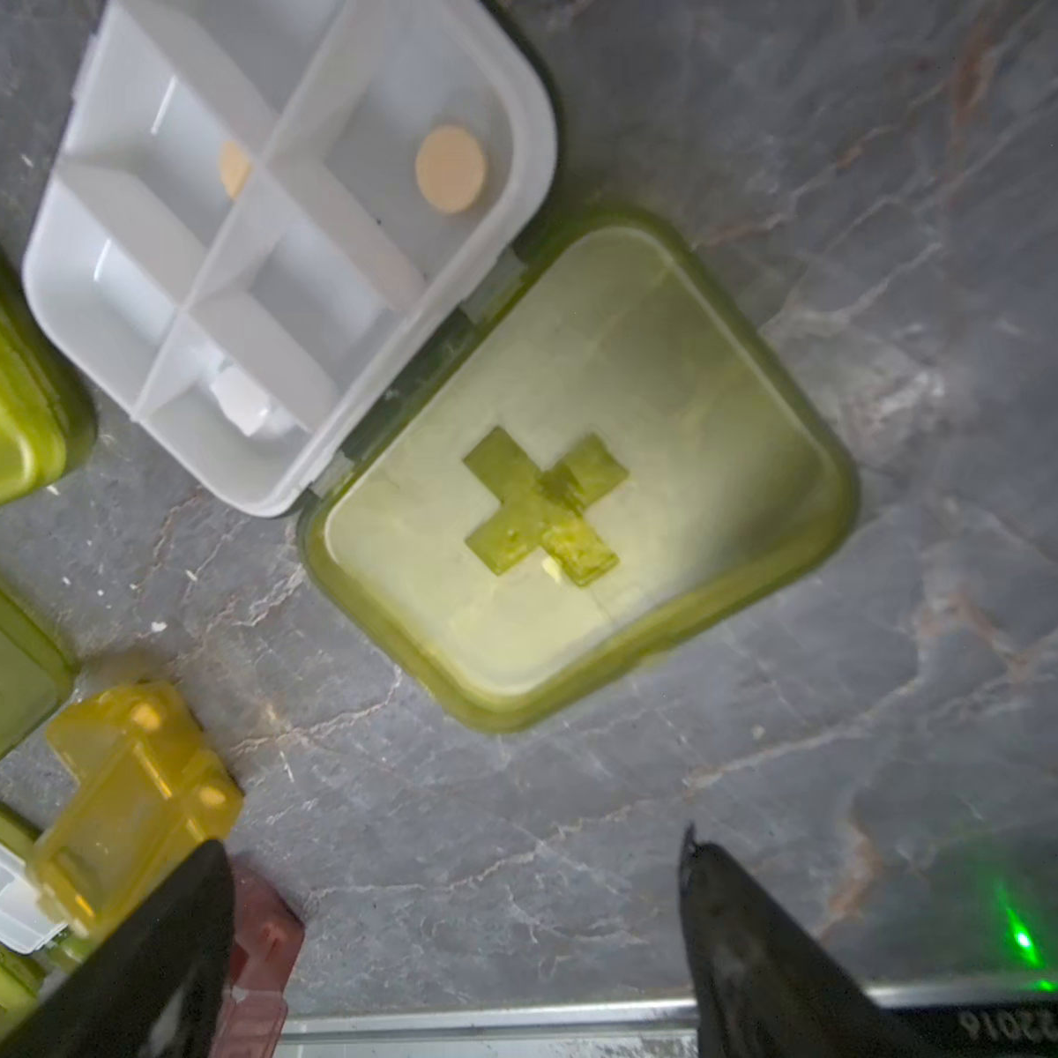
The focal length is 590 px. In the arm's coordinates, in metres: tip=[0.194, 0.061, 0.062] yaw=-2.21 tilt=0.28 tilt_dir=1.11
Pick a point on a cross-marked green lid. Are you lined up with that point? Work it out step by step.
Cross-marked green lid: pixel (613, 482)
Spot straight below the gripper: (535, 640)
Offset right in the image ≈ 0.013 m
Offset up in the image ≈ 0.040 m
Image right, in the arm's axes = (cos(yaw), sin(yaw)) = (cos(-2.21), sin(-2.21)) = (-0.597, -0.803)
Image up, in the arm's axes = (-sin(yaw), cos(yaw)) = (0.803, -0.597)
Move = offset right × image right + offset up × image up = 0.013 × (-0.597, -0.803) + 0.040 × (0.803, -0.597) = (0.024, -0.034) m
Target = tip + move = (0.194, 0.061) + (0.024, -0.034) = (0.218, 0.027) m
Length of the move = √(0.024² + (-0.034)²) = 0.042 m
Lined up (within 0.02 m)? 0.042 ≥ 0.02, so no
